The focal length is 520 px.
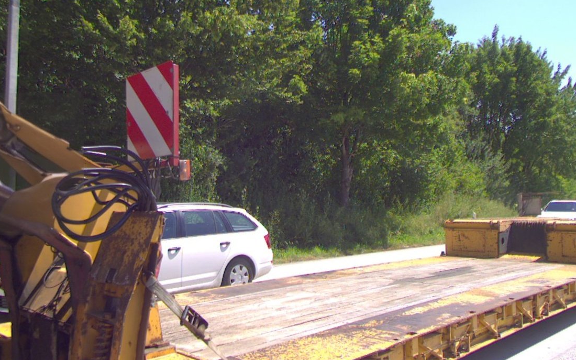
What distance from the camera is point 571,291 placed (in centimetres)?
662

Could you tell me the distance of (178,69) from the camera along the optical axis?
2410 millimetres

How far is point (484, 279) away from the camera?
6.34 m

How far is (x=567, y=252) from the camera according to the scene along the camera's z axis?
8.97 m

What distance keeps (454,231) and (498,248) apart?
0.83m

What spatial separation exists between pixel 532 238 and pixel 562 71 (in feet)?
123

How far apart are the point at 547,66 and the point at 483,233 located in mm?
31193

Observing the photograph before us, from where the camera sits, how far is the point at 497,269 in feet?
24.4

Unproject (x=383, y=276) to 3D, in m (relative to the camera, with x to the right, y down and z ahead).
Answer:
(1.17, 1.16, 6.63)

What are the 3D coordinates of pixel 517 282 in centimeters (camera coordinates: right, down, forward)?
(255, 112, 614)

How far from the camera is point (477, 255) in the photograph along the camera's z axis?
9.59 metres

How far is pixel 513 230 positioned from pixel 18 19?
9339 mm

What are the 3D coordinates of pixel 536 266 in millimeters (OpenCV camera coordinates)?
(3474, 1186, 7754)

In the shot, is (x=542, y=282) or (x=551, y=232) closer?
(x=542, y=282)

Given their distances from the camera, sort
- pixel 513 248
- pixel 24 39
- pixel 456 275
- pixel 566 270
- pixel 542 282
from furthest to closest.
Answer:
pixel 513 248, pixel 566 270, pixel 456 275, pixel 542 282, pixel 24 39

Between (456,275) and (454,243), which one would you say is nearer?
(456,275)

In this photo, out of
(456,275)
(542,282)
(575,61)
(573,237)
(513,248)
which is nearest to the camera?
(542,282)

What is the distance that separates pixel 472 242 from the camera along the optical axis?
9933 millimetres

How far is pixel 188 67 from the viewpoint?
92.8 inches

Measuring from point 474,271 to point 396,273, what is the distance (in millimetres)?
1106

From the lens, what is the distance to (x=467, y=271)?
23.5ft

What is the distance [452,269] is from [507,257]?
244 centimetres

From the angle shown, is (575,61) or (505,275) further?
(575,61)
